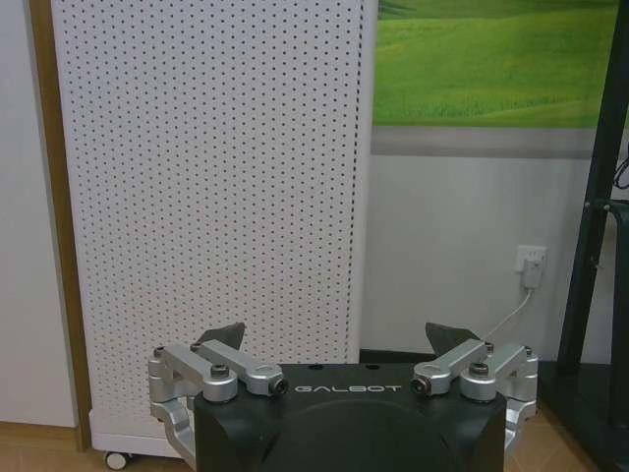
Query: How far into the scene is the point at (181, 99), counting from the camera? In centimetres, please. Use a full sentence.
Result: Along the camera's viewing axis, the point at (181, 99) is 65.3 cm out.
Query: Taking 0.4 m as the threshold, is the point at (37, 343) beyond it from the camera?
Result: Yep.
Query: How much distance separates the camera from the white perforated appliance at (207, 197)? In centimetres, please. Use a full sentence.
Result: Seen from the camera, the white perforated appliance at (207, 197) lies at a depth of 68.6 cm.
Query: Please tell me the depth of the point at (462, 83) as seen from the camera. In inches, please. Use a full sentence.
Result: Measured from the camera, the point at (462, 83) is 42.5 in away.
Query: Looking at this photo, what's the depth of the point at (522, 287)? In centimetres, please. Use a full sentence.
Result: The point at (522, 287) appears at a camera distance of 118.3 cm.
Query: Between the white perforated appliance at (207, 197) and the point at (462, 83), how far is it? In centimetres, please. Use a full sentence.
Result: Between the point at (462, 83) and the white perforated appliance at (207, 197), the distance is 80.9 cm.
